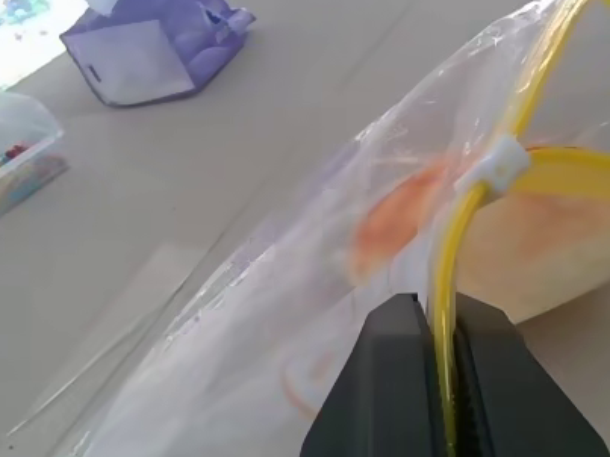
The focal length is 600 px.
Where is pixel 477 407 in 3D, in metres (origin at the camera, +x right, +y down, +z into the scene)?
(0.019, 0.020, 0.065)

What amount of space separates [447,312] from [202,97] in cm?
40.1

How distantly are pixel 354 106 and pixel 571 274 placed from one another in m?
0.22

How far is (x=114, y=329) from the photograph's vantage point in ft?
0.90

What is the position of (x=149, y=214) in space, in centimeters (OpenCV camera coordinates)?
(-8.6, -0.7, 34.6)

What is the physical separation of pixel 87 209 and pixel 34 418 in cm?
16.0

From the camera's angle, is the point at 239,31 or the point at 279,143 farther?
the point at 239,31

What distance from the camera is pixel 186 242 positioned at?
0.31 metres

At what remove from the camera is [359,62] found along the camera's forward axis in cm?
41.2

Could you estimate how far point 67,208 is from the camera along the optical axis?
0.39 meters

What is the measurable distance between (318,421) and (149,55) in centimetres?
41.8

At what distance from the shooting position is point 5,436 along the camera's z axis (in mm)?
243

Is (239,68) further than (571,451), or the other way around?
(239,68)

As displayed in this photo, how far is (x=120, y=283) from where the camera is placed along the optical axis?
300 mm

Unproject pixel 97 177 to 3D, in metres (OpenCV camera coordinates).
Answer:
(-0.134, -0.032, 0.408)

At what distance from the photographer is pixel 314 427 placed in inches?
2.70

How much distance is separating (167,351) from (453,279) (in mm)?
171

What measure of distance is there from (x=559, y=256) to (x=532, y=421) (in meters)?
0.11

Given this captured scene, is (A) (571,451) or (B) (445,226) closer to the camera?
(A) (571,451)

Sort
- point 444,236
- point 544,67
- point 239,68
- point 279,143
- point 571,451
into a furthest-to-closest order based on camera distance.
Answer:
1. point 239,68
2. point 279,143
3. point 544,67
4. point 444,236
5. point 571,451

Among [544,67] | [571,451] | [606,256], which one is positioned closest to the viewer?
[571,451]

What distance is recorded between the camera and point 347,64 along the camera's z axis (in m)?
0.42

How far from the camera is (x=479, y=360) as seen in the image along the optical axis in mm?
70
